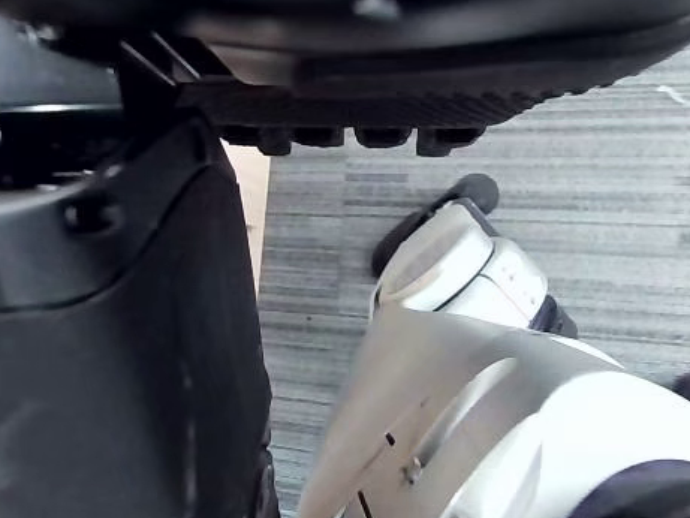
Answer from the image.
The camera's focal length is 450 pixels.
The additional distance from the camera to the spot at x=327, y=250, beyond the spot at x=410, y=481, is 0.554 m.
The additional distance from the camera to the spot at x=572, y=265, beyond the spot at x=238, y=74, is 0.543 m.
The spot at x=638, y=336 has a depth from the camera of 0.583 m.
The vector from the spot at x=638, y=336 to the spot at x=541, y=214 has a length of 0.181 m.
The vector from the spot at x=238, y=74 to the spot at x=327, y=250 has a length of 0.618 m.
